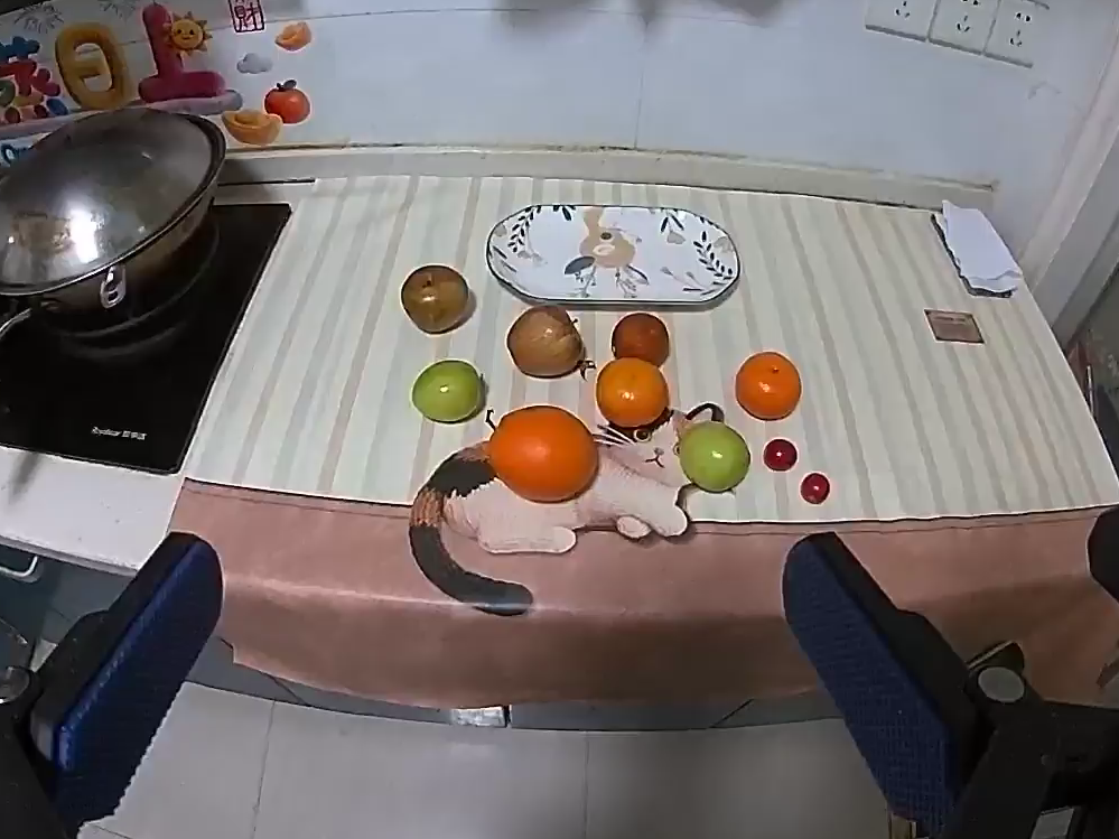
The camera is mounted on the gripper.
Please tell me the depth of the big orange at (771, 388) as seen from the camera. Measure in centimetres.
Roughly 58.2 centimetres.

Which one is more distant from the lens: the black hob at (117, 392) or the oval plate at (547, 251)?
The oval plate.

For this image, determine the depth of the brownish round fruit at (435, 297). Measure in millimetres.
Roughly 653 millimetres.

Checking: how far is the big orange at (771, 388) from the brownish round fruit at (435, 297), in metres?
Roughly 0.325 metres.

